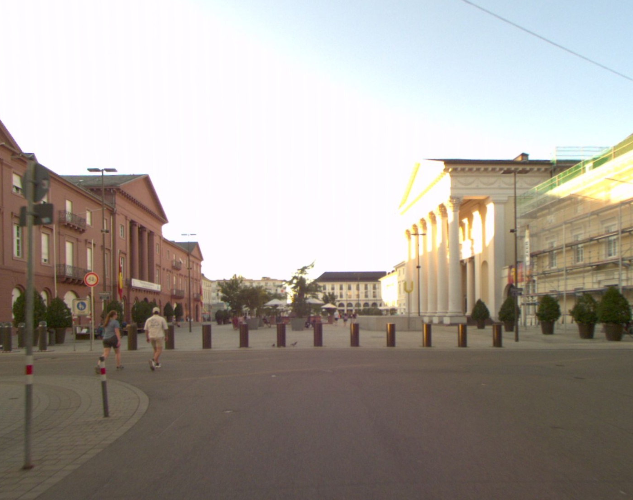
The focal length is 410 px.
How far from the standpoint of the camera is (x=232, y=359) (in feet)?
44.6

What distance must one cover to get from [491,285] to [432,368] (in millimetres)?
42187

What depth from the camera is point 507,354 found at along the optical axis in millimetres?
15538

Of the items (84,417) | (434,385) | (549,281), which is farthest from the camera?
(549,281)

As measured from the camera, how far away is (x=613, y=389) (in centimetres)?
901

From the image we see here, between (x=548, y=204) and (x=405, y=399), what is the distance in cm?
3631

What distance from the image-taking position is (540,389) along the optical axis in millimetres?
8962

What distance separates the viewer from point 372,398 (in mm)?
7747

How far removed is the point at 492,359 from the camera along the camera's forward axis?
46.6 ft

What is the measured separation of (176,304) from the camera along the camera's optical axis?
7360 centimetres

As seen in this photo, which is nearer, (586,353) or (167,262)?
(586,353)

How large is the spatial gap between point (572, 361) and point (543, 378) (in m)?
4.19

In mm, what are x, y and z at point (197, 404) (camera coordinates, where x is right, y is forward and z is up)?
(-2265, 7406, -2915)

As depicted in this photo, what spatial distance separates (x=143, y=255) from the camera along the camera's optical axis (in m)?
59.3

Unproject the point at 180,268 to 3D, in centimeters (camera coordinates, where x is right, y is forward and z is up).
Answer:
(-2511, 7600, -374)

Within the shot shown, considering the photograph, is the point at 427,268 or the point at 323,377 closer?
the point at 323,377

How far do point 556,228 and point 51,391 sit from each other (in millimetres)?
39746

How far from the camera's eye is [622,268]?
25.5m

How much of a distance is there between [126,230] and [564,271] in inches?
1904

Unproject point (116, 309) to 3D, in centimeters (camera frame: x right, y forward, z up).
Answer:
(-1533, 3109, -465)

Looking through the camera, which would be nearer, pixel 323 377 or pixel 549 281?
pixel 323 377

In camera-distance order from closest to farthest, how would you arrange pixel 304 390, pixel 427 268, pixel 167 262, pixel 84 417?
pixel 84 417 → pixel 304 390 → pixel 427 268 → pixel 167 262

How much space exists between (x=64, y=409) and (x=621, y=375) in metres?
13.2
